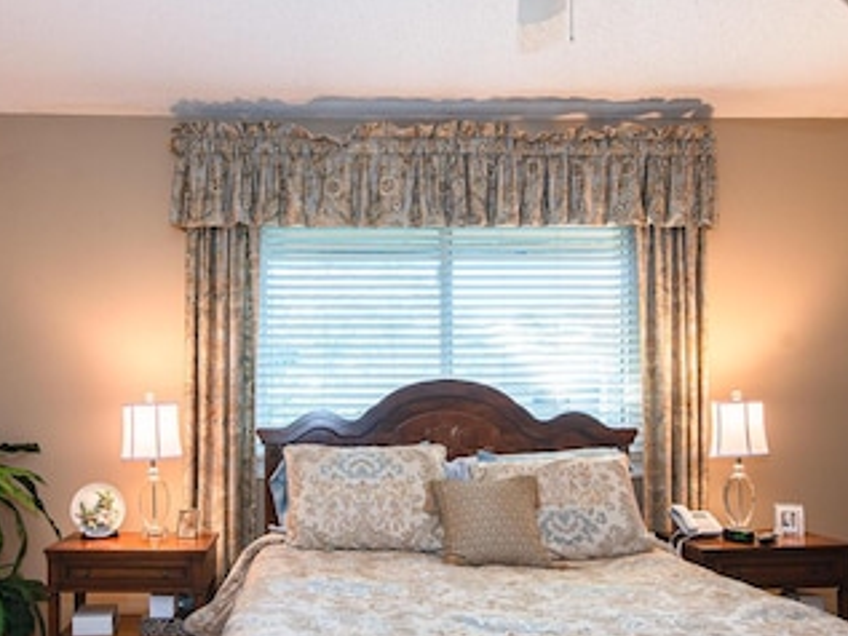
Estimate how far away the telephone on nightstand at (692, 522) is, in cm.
356.4
